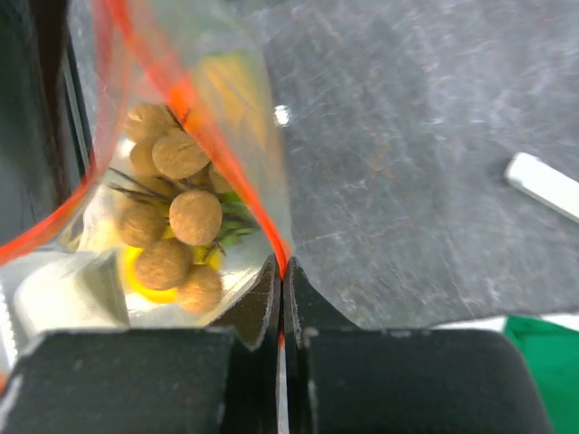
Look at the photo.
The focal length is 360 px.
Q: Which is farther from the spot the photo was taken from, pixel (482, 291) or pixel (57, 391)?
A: pixel (482, 291)
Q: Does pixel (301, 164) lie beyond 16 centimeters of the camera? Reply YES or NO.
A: YES
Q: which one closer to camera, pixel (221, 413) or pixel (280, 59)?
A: pixel (221, 413)
